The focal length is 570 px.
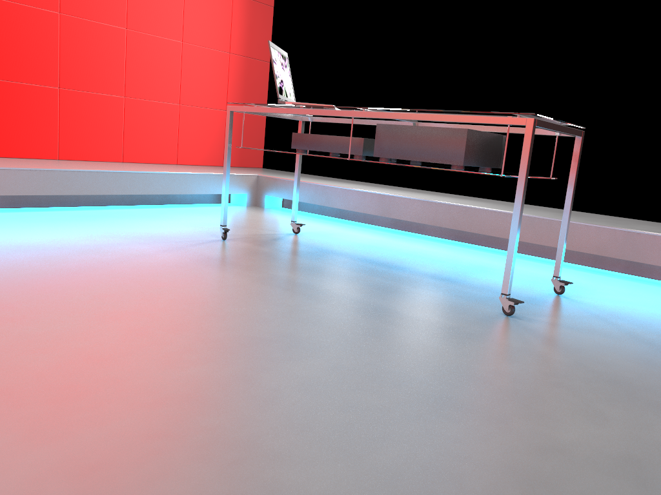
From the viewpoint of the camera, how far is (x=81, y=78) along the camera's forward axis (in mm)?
4111

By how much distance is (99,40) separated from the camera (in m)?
4.16

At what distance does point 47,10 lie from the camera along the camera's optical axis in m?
3.85

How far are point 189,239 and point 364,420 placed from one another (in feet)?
6.39

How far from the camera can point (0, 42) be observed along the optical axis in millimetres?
3674

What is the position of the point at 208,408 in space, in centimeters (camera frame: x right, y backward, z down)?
(-24, -112, 31)

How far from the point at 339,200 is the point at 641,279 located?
6.34 feet

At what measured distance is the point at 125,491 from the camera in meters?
0.84

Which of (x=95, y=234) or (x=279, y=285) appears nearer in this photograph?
(x=279, y=285)

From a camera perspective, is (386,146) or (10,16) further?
(10,16)

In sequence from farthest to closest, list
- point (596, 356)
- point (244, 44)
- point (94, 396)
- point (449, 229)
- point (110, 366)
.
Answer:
point (244, 44)
point (449, 229)
point (596, 356)
point (110, 366)
point (94, 396)

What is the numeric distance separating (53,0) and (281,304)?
3223 mm

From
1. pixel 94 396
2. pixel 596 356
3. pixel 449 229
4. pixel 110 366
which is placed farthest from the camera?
pixel 449 229

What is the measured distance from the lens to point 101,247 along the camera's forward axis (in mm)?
2489

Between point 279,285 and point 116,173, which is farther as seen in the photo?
point 116,173

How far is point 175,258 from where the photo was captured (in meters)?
2.42

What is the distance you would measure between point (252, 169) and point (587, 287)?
339cm

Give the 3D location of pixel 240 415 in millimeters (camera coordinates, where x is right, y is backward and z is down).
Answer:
(-173, -1101, 323)

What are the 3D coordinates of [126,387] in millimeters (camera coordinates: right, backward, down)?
(-418, -1174, 288)

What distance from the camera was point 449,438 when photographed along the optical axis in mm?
1086

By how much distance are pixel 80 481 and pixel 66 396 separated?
30cm

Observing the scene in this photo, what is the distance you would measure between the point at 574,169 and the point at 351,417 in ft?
5.38

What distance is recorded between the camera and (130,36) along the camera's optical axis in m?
4.34
